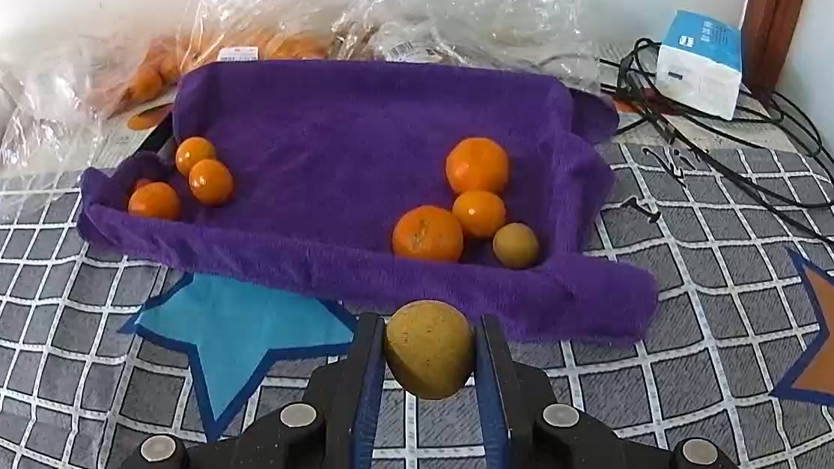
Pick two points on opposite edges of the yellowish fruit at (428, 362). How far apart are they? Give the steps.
Actual size ≈ 2.5 cm
Endpoints: (428, 300), (428, 399)
Apparent size = 399 − 300 = 99 px
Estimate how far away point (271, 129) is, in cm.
37.6
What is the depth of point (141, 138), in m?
0.392
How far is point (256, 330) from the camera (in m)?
0.251
